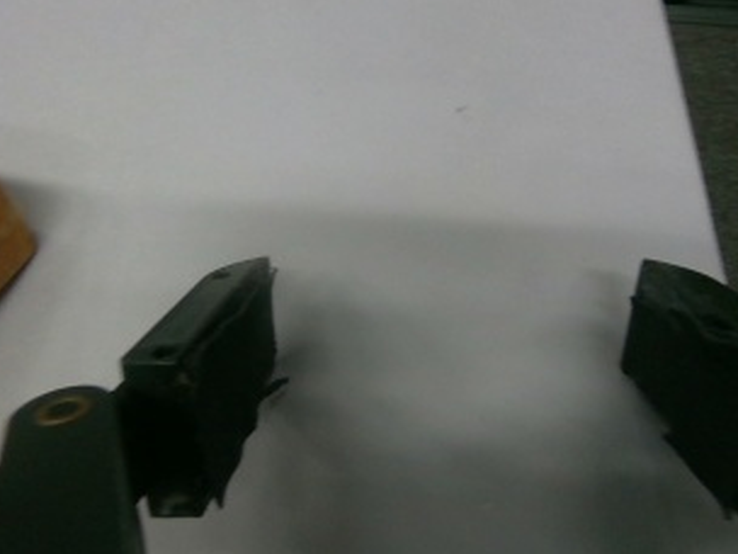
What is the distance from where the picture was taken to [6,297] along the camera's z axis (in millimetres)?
117

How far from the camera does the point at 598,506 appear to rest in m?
0.090

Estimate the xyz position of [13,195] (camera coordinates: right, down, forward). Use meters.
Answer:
(-0.085, -0.019, 0.130)

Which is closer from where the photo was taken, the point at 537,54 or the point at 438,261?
the point at 438,261

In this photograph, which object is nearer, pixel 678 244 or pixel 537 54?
pixel 678 244

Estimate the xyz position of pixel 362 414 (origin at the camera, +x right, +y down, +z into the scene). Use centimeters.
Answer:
(-0.1, 2.6, 10.0)

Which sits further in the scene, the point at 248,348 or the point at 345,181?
the point at 345,181

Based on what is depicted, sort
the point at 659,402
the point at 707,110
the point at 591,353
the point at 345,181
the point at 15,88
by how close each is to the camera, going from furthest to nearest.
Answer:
the point at 707,110
the point at 15,88
the point at 345,181
the point at 591,353
the point at 659,402

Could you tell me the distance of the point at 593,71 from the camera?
13.7 centimetres

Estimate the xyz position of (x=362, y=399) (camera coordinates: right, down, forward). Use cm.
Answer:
(-0.1, 2.3, 10.1)

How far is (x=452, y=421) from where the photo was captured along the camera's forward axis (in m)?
0.098

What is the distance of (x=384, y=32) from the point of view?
0.149m

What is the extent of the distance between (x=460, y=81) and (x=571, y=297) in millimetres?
67

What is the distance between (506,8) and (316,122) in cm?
6.8

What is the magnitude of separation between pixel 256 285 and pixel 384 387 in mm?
32

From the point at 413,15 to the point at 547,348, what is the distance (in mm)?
104

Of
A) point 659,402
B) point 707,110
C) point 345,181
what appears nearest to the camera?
point 659,402

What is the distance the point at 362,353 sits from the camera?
0.105 meters

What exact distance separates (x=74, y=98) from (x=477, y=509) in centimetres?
14.1

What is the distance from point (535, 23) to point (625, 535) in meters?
0.131

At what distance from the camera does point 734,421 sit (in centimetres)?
6.3

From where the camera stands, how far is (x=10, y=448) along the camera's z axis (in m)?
0.058

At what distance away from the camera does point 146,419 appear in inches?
2.68
